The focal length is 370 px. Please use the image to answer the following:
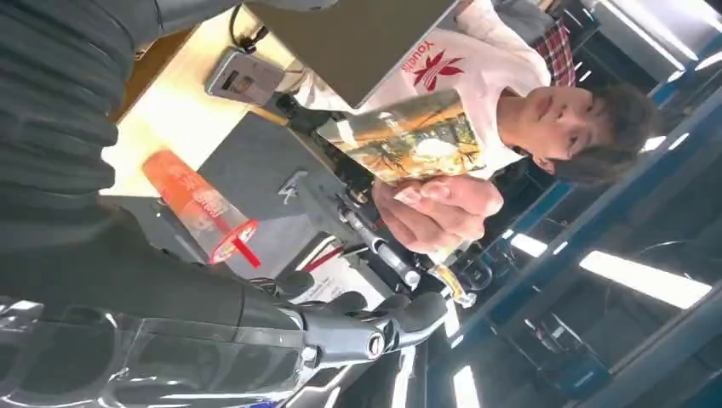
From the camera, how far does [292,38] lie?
39.6 centimetres

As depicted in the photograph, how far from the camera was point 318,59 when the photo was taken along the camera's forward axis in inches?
14.69

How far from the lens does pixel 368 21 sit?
355 mm

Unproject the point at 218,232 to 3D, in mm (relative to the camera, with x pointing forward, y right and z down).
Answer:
(541, -212, 38)

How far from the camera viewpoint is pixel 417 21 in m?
0.330

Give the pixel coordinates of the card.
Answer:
(415, 138)

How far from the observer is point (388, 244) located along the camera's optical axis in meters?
2.031

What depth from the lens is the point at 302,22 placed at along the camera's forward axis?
15.51 inches

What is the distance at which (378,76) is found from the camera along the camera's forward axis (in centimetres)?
33.6

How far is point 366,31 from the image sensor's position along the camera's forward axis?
0.353 meters
